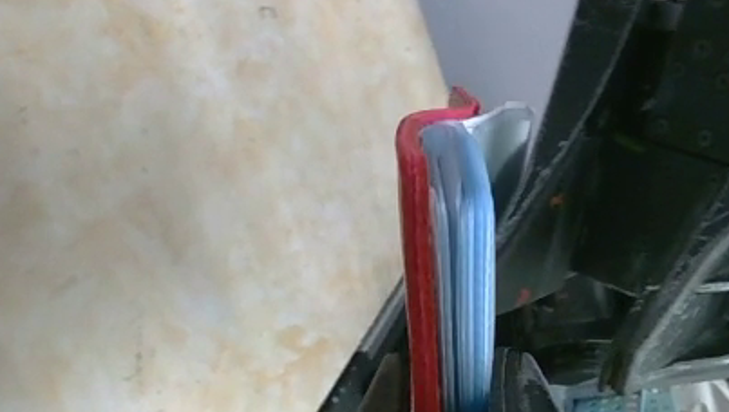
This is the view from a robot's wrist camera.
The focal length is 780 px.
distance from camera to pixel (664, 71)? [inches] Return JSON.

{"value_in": 9.5}

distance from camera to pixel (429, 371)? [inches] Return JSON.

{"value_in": 4.3}

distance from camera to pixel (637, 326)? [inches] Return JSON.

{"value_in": 7.1}

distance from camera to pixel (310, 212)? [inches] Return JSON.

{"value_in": 18.3}

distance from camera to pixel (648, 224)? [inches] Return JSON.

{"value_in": 9.5}

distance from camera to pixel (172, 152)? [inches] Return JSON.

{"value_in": 14.5}

